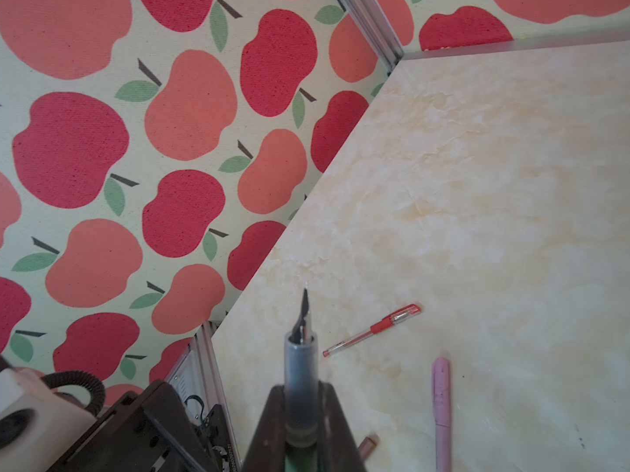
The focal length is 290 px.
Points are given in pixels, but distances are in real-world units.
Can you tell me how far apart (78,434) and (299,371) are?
0.604ft

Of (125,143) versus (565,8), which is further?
(125,143)

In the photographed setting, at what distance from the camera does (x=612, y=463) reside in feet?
0.732

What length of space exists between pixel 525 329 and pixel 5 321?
80.2 centimetres

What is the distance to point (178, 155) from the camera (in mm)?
546

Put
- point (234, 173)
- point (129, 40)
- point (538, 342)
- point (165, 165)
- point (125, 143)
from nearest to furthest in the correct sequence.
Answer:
point (538, 342) → point (129, 40) → point (125, 143) → point (165, 165) → point (234, 173)

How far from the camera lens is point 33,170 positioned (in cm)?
45.2

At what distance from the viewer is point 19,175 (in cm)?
44.5

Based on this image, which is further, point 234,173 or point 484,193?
point 234,173

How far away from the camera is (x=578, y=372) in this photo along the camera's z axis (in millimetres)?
254

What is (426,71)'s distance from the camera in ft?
1.802

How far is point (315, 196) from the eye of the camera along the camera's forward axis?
62.2cm

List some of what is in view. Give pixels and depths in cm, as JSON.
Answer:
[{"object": "red pen", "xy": [372, 331], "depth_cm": 38.8}]

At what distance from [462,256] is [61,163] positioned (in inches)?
24.41

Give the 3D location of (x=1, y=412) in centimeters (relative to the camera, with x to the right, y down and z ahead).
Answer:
(-13.9, 7.3, 12.4)

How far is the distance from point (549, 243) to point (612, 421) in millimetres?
144

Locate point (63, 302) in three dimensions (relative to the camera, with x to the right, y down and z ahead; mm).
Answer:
(-489, 121, 546)

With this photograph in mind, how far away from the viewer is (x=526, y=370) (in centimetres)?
27.6
